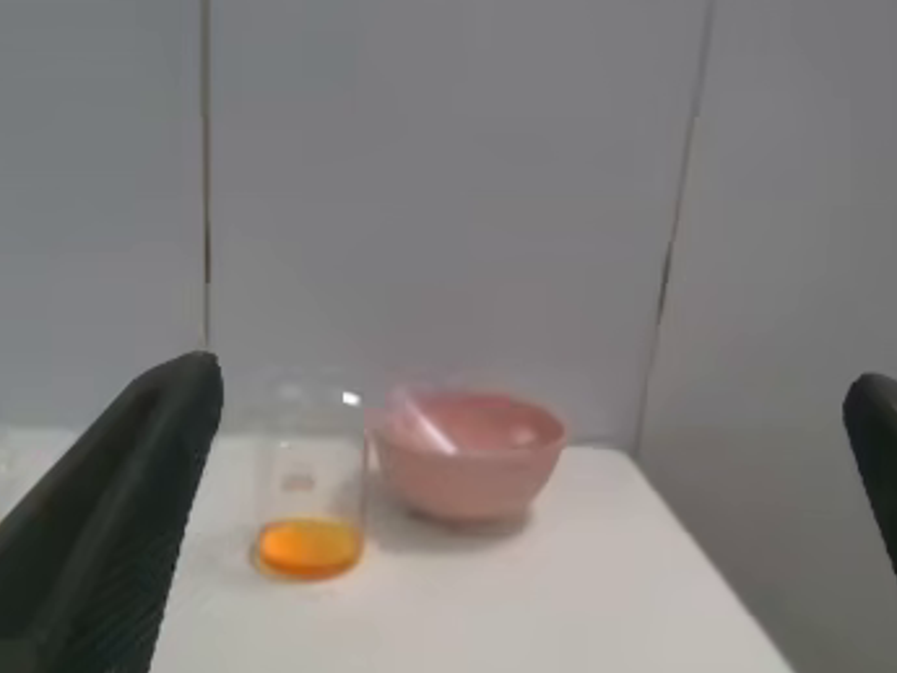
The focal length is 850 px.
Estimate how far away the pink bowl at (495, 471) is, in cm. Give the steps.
Physical size ≈ 12.7 cm
Opposite edges: (378, 456), (557, 456)
Size in pixels = 557 − 378 = 179 px
Distance = focal length × physical size / size in pixels = 850 × 12.7 / 179 = 60.3 cm
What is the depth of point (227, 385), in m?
0.748
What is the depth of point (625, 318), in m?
0.772
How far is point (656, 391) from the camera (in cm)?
79.8
